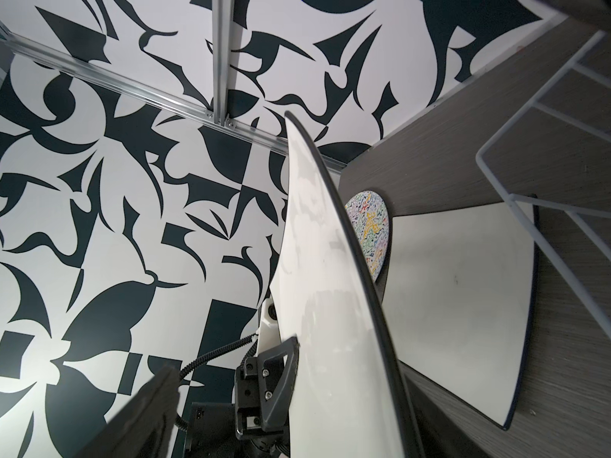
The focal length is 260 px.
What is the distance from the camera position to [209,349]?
0.680 meters

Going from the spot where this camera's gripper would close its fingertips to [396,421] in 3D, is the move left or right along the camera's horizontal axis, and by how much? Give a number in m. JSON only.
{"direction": "right", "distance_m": 0.033}

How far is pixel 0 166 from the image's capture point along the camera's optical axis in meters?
0.547

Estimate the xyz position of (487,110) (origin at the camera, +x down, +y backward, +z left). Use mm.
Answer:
(-155, -389, -251)

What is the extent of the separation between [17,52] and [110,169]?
0.344m

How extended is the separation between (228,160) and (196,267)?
1.015ft

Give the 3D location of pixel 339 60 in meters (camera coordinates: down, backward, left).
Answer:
(-0.294, -0.490, -0.060)

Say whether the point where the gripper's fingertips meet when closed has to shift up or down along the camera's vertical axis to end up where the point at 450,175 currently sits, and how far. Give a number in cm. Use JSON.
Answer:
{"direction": "up", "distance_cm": 12.8}

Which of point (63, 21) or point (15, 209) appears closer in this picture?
point (63, 21)

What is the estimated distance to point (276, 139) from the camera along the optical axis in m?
0.788

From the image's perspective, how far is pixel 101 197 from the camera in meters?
0.620

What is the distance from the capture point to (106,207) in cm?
62.2

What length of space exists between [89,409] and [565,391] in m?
0.858

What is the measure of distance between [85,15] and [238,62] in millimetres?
311

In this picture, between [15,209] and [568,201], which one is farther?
[15,209]

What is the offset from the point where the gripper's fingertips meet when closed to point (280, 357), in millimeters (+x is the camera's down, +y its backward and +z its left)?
(71, -164, 16)

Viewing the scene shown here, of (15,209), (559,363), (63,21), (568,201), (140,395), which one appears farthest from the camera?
(15,209)

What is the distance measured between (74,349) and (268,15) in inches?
31.52

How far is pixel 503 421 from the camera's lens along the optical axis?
0.269 metres

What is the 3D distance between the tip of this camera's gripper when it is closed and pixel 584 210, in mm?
267

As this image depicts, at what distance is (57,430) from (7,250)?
0.416m

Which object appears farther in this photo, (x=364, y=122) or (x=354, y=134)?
(x=354, y=134)

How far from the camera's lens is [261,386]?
25.7 cm

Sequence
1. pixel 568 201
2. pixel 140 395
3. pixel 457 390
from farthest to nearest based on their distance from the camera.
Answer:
pixel 457 390 > pixel 568 201 > pixel 140 395

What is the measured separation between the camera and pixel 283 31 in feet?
1.494

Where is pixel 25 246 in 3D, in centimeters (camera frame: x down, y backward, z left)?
(3.9, -55.0, 67.4)

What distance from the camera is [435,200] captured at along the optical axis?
1.418ft
